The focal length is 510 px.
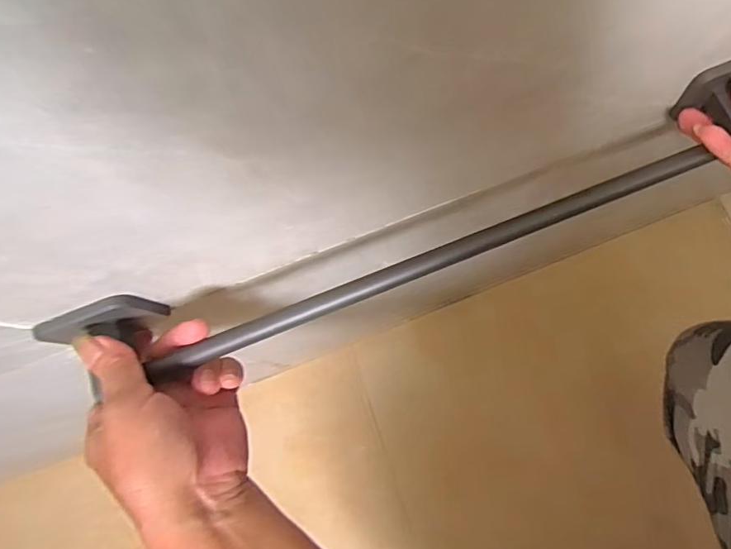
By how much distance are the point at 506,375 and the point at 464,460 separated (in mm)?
132

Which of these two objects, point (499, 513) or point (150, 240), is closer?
point (150, 240)

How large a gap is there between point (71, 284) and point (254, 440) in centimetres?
48.1

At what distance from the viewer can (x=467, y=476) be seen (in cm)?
72.9

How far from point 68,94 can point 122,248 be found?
5.13 inches

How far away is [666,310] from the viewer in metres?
0.688

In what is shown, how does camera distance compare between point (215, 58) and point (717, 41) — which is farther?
point (717, 41)

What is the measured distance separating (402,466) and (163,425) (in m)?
0.487

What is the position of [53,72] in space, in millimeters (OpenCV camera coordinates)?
(-96, -65, 178)

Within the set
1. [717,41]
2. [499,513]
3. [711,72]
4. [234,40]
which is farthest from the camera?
[499,513]

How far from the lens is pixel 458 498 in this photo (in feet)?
2.373

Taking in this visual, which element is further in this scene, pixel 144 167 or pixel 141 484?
pixel 141 484

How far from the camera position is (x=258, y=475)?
0.746 metres

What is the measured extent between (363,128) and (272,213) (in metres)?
0.080

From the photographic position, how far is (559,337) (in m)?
0.731

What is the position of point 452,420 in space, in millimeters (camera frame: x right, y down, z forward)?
(131, 208, 744)

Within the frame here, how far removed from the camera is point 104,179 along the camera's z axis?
0.241m

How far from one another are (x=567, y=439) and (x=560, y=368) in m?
0.100

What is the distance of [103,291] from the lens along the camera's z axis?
345mm

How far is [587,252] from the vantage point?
721mm

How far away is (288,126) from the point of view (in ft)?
0.787

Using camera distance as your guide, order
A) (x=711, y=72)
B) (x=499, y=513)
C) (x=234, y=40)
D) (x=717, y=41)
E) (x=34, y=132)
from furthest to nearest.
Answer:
(x=499, y=513) → (x=711, y=72) → (x=717, y=41) → (x=34, y=132) → (x=234, y=40)

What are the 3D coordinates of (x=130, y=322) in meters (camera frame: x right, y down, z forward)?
(-0.154, 0.031, 0.386)
